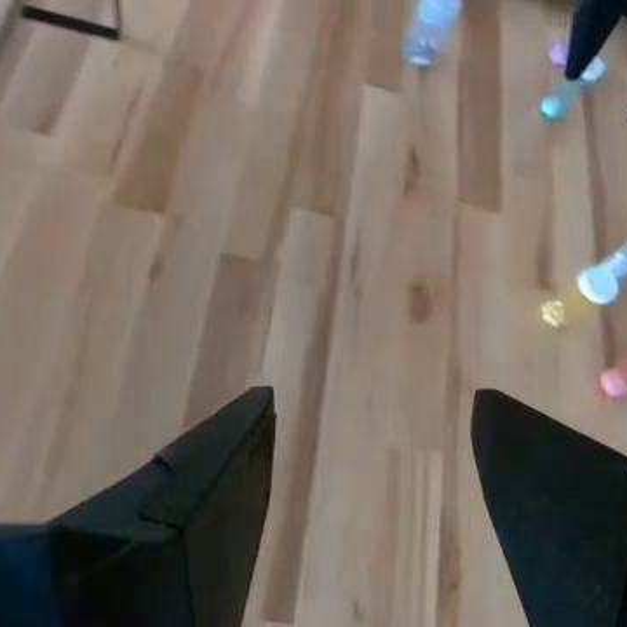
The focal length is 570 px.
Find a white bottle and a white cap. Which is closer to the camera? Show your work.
White bottle: pixel (427, 35), depth ≈ 50.2 cm
White cap: pixel (598, 284), depth ≈ 39.7 cm
Comparison: 39.7 < 50.2
Closer to the camera: white cap
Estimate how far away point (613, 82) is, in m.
0.58
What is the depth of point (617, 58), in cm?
59.7
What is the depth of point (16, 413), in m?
0.34
